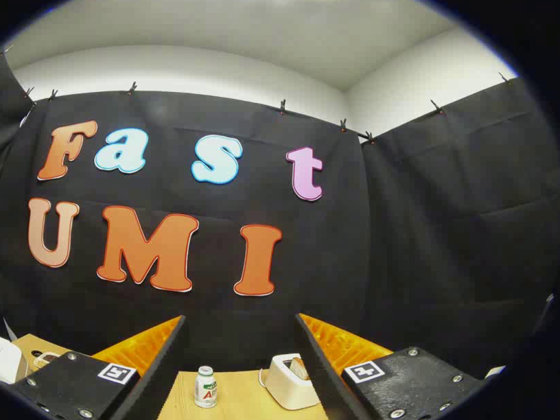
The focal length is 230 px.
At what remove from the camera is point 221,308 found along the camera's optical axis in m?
0.73

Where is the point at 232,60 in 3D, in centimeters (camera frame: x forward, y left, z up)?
(144.5, 32.5, 146.5)

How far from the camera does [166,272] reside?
0.68 metres

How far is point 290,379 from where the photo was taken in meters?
0.42

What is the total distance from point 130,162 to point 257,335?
94.2 cm

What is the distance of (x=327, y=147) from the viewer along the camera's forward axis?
3.773 feet

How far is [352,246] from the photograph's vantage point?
1039mm

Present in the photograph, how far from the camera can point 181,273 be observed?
701 mm

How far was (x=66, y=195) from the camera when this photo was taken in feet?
1.87

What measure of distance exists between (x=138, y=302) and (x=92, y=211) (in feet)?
1.43

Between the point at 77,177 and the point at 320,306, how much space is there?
47.98 inches

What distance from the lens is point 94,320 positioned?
515mm

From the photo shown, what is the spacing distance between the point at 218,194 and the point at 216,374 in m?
0.81

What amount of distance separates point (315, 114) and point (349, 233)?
1.39m

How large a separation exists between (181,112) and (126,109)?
0.914 feet

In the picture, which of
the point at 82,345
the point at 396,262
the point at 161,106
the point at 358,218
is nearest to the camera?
the point at 82,345

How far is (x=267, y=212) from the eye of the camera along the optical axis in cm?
89.3

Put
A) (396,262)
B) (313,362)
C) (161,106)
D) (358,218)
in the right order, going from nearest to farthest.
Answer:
(313,362) → (161,106) → (396,262) → (358,218)

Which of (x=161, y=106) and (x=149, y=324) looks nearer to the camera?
(x=149, y=324)

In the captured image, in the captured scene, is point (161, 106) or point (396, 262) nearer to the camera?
point (161, 106)

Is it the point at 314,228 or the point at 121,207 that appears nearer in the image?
the point at 121,207

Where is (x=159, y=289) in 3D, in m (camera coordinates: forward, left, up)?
(0.656, 0.420, -0.325)

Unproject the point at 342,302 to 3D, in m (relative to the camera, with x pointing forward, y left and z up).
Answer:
(0.925, -0.307, -0.481)
